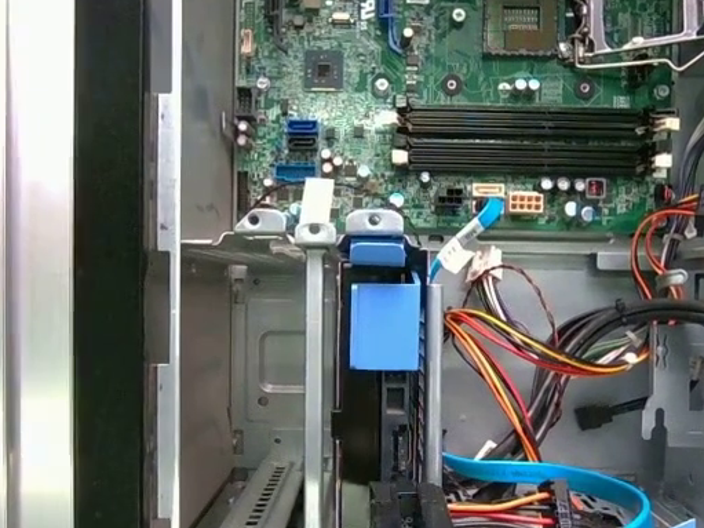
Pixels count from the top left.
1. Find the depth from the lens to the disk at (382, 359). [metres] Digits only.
0.165
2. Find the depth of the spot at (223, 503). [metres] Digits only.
0.260
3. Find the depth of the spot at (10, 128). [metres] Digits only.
0.336
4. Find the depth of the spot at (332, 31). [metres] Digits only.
0.315
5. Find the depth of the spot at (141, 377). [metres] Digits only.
0.152
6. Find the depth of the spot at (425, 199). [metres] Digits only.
0.308
